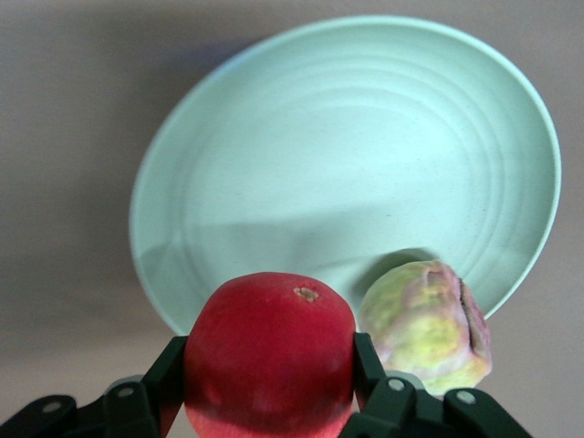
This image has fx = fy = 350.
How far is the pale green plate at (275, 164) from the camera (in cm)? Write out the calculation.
Actual size ≈ 20.7 cm
Opposite edges: (135, 183), (560, 159)
Size in the image = √((560 − 135)² + (183 − 159)²) = 426 px
Depth = focal length × actual size / size in the image = 350 × 20.7 / 426 = 17.0 cm
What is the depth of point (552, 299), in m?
0.264
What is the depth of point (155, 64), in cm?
15.6
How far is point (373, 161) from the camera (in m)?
0.188
